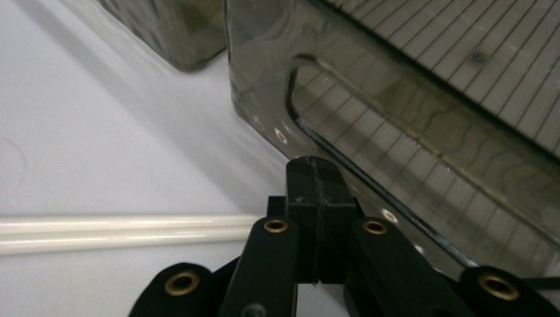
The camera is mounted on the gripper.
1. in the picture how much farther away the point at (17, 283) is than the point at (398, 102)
The point at (17, 283) is 3.5 cm farther back.
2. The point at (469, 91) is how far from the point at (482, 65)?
The distance is about 2.5 cm.
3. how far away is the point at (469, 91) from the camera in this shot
Looks like 15.4 cm.
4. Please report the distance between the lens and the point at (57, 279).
Its depth is about 9.9 cm.
